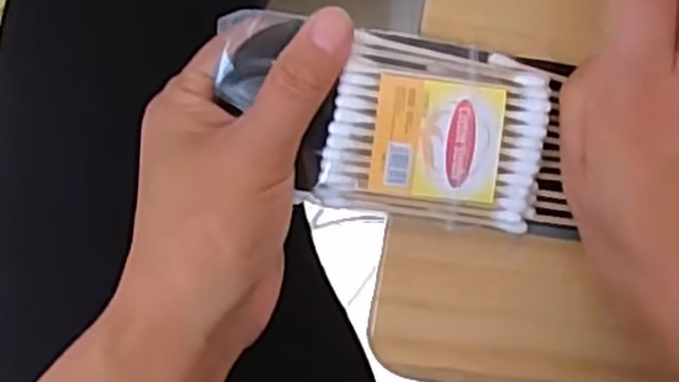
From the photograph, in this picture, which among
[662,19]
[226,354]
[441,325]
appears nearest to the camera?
[662,19]

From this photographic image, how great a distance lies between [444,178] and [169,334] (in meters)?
0.101

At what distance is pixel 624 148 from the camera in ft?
0.836

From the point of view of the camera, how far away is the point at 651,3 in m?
0.249

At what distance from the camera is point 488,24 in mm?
286

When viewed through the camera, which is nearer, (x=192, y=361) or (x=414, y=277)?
(x=192, y=361)

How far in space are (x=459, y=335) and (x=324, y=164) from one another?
8.3cm

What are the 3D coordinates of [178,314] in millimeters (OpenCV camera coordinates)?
(-48, 36, 257)

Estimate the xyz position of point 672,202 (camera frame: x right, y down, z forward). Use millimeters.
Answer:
(102, 4, 253)

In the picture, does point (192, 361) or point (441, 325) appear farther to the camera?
point (441, 325)

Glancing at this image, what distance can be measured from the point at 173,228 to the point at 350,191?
5.9cm

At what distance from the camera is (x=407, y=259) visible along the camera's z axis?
295 mm

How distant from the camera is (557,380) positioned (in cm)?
30.6

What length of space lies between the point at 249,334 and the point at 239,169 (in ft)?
0.194

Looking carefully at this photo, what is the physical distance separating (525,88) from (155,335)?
142 millimetres

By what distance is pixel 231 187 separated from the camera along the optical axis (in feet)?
0.854

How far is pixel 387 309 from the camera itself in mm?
301

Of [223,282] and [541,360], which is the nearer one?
[223,282]

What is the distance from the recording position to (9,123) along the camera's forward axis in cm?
38.1

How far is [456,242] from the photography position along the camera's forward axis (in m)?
0.296

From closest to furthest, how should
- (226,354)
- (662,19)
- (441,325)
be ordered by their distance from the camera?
(662,19), (226,354), (441,325)

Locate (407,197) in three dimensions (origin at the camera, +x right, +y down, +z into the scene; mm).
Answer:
(23, 2, 283)

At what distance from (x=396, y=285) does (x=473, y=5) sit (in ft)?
0.334
